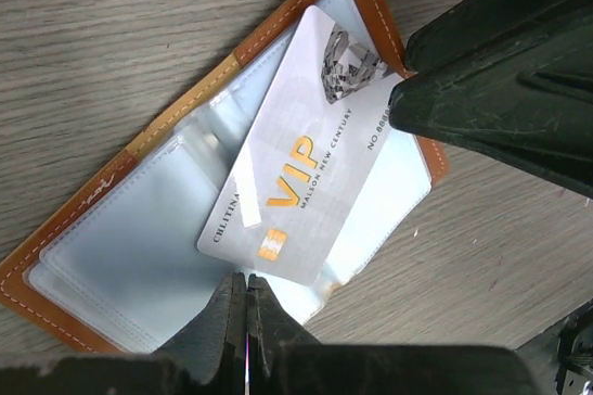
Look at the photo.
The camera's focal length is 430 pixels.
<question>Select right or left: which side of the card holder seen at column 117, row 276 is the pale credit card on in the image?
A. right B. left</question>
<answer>A</answer>
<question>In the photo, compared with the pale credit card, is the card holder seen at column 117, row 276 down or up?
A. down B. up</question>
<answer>A</answer>
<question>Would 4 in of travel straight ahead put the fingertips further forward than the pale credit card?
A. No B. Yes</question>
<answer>B</answer>
